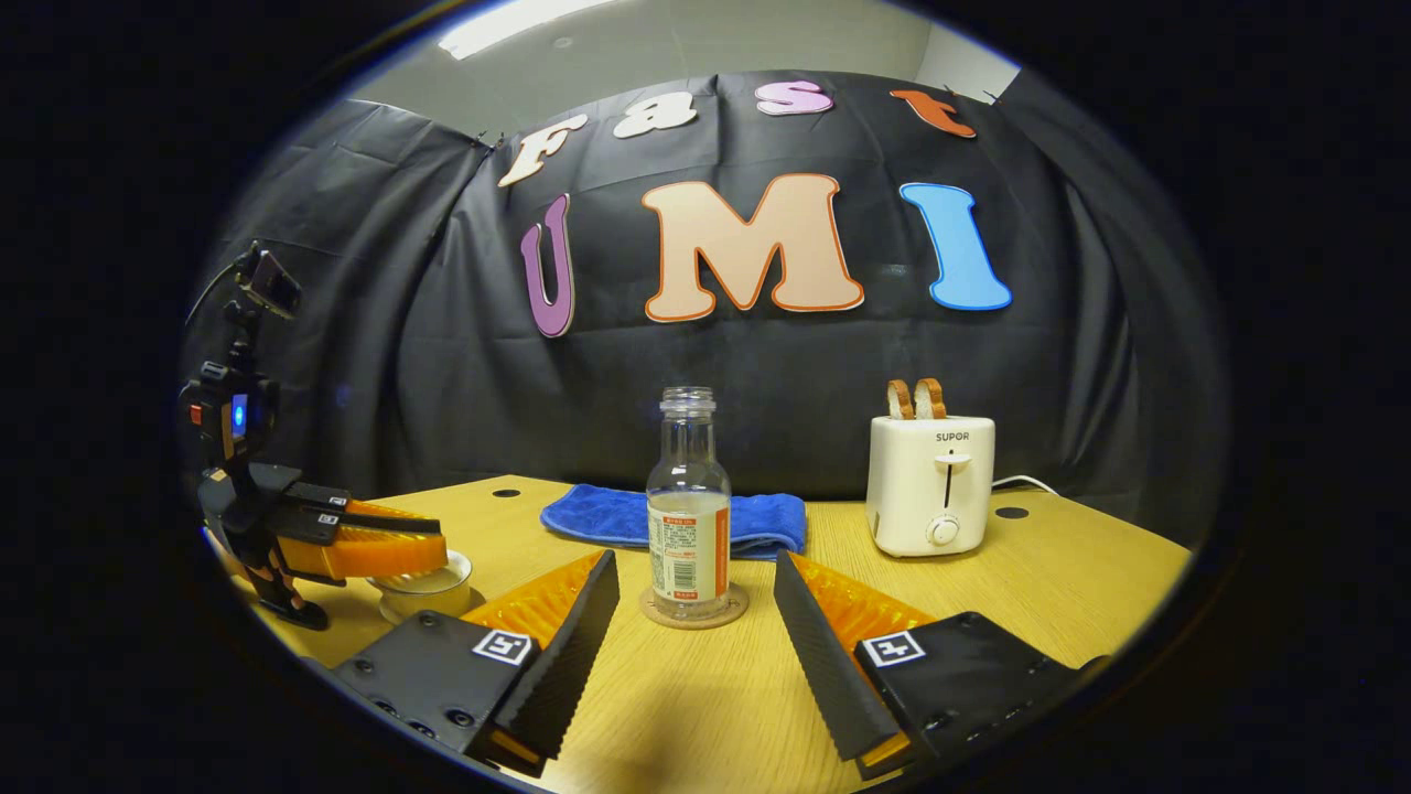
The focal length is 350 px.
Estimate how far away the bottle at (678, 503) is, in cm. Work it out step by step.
Real span: about 5.6 cm
Opposite edges: (648, 503), (729, 503)
Span in the image = 729 - 648 = 81 px
Distance = focal length * real span / span in the image = 350 * 5.6 / 81 = 24.2 cm
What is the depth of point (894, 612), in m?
0.084
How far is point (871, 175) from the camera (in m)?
0.473
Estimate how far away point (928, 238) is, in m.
0.456
